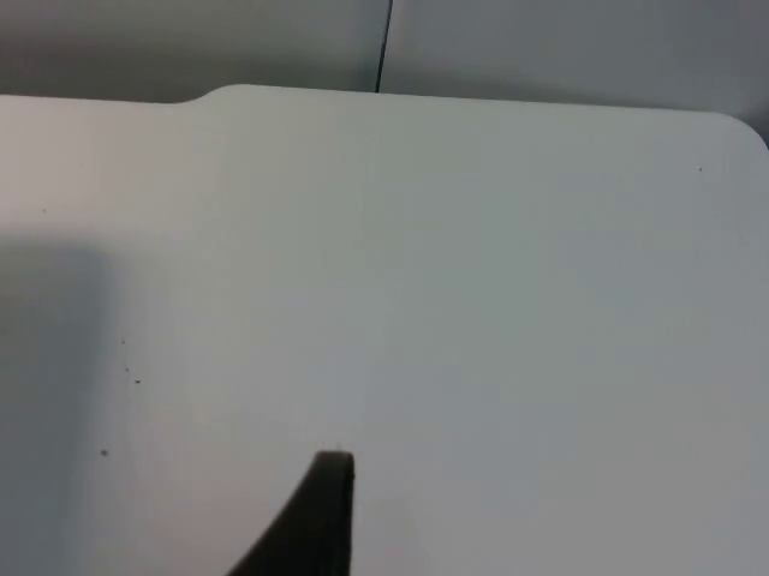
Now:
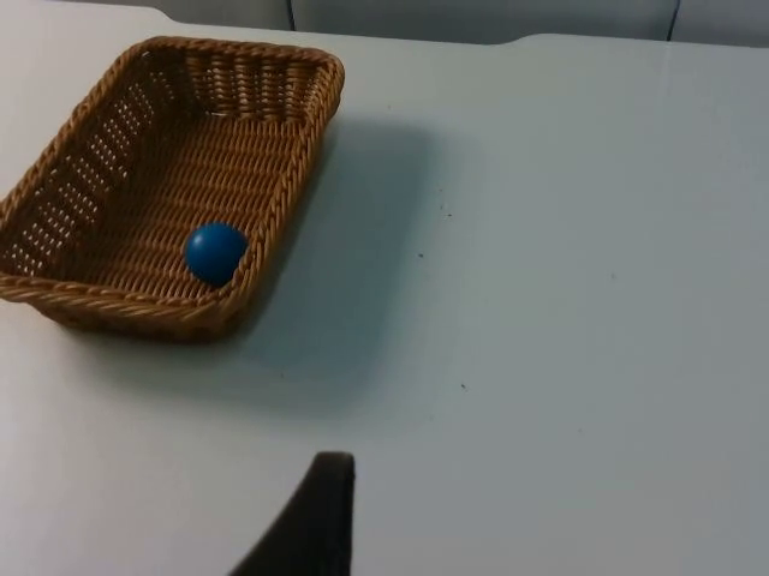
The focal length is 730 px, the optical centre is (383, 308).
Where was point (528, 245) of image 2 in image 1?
[237, 413]
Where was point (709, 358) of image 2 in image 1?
[438, 546]
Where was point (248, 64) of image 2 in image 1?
out of view
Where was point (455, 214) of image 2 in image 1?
[147, 375]
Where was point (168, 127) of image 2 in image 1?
out of view
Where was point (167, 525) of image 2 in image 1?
out of view
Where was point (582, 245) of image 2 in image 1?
[299, 403]
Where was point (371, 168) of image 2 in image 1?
[31, 313]
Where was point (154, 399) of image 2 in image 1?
out of view
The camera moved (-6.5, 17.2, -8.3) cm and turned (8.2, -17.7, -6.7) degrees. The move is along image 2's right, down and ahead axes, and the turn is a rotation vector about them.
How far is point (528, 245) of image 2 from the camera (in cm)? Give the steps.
Match in image 1: (237, 413)
Lens distortion: small
With the camera's turn undone = (237, 413) rotated by (-8.2, 17.7, 6.7) degrees = (446, 516)
Parallax in y = 516 - 245 = 271 px
Pixels from centre = 516 - 308 = 208 px
Depth = (focal length * move down - pixels from centre * move ahead) / parallax = (730 * 17.2 - 208 * (-8.3)) / 271 = (12556 - (-1726.4)) / 271 = 14282.4 / 271 = 52.7 cm
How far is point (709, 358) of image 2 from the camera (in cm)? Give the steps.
Match in image 1: (438, 546)
Lens distortion: small
With the camera's turn undone = (438, 546) rotated by (-8.2, 17.7, 6.7) degrees = (649, 711)
Parallax in y = 711 - 358 = 353 px
Pixels from centre = 711 - 308 = 403 px
Depth = (focal length * move down - pixels from centre * move ahead) / parallax = (730 * 17.2 - 403 * (-8.3)) / 353 = (12556 - (-3344.9)) / 353 = 15900.9 / 353 = 45.0 cm
